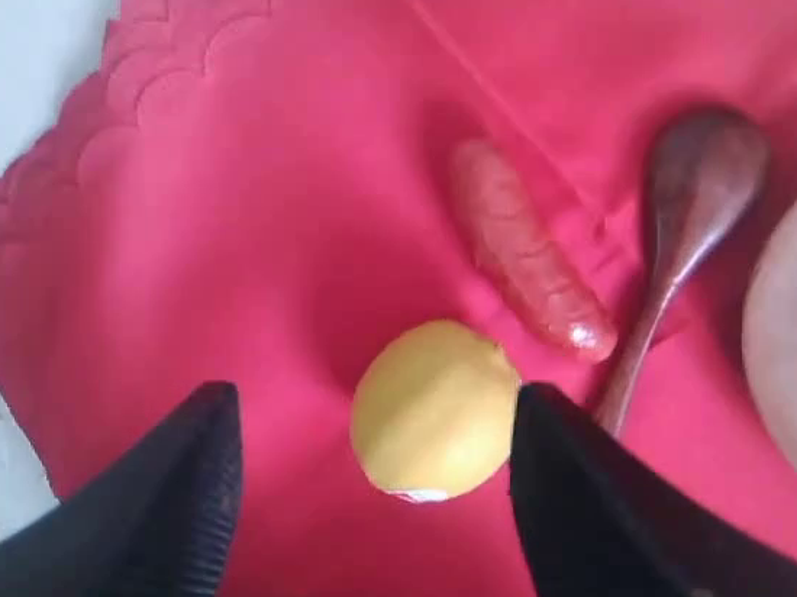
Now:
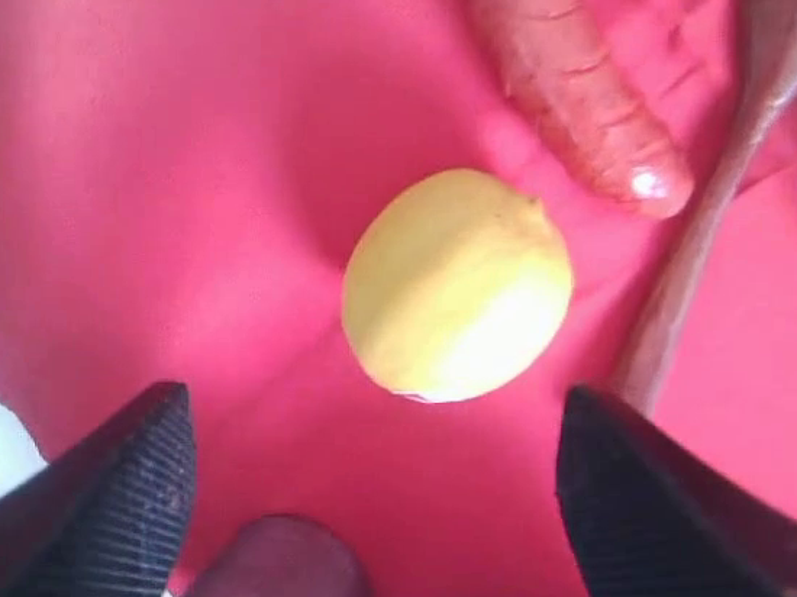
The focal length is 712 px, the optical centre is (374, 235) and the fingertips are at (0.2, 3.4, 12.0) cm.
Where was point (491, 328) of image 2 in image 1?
[463, 441]
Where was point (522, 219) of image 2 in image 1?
[487, 359]
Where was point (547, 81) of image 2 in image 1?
[505, 261]
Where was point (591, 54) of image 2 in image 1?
[538, 242]
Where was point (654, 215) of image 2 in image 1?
[587, 360]
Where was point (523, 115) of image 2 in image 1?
[490, 281]
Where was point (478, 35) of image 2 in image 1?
[457, 224]
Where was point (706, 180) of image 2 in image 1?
[627, 335]
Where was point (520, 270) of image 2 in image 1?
[485, 398]
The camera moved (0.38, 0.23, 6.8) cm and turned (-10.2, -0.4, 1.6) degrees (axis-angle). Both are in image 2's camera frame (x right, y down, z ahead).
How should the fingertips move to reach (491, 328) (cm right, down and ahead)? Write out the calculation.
Match in image 1: (463, 441)
Lens distortion: small
With the camera's turn undone = (463, 441) rotated by (10.2, 0.4, -1.6) degrees = (469, 307)
Disparity in x = 469 - 491 = -22 px
Pixels from centre = 469 - 374 = 95 px
Depth = (focal length * move right - pixels from centre * move ahead) / disparity = (712 * 0.38 - 95 * 6.8) / (-22) = (270.56 - 646) / (-22) = -375.44 / (-22) = 17.1 cm
Right of the camera = (x - centre x) * depth / focal length = (491 - 374) * 17.1 / 712 = 2.8 cm
Down from the camera = (y - centre y) * depth / focal length = (328 - 235) * 17.1 / 712 = 2.2 cm
Offset = (right, down, depth) - fingertips = (2.8, 2.2, 17.1) - (0.2, 3.4, 12.0) = (2.6, -1.2, 5.1) cm
Between the fingers? no
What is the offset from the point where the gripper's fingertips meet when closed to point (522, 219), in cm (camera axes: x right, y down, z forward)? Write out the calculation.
Match in image 1: (487, 359)
Lens distortion: small
With the camera's turn undone = (487, 359) rotated by (10.2, 0.4, -1.6) degrees = (492, 228)
Disparity in x = 492 - 522 = -30 px
Pixels from centre = 492 - 374 = 118 px
Depth = (focal length * move right - pixels from centre * move ahead) / disparity = (712 * 0.38 - 118 * 6.8) / (-30) = (270.56 - 802.4) / (-30) = -531.84 / (-30) = 17.7 cm
Right of the camera = (x - centre x) * depth / focal length = (522 - 374) * 17.7 / 712 = 3.7 cm
Down from the camera = (y - centre y) * depth / focal length = (219 - 235) * 17.7 / 712 = -0.4 cm
Offset = (right, down, depth) - fingertips = (3.7, -0.4, 17.7) - (0.2, 3.4, 12.0) = (3.5, -3.8, 5.7) cm
Between the fingers? no
